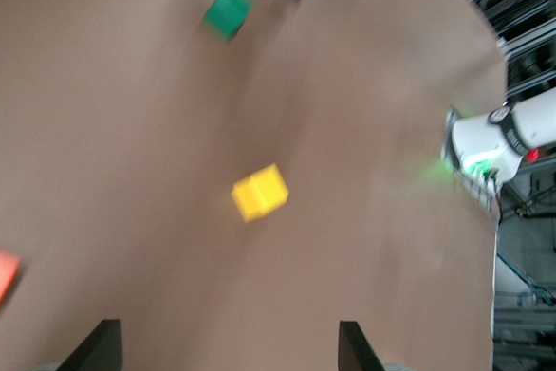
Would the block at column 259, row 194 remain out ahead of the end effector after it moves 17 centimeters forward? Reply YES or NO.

YES

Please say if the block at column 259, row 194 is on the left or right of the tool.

right

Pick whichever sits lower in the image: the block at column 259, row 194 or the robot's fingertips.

the robot's fingertips

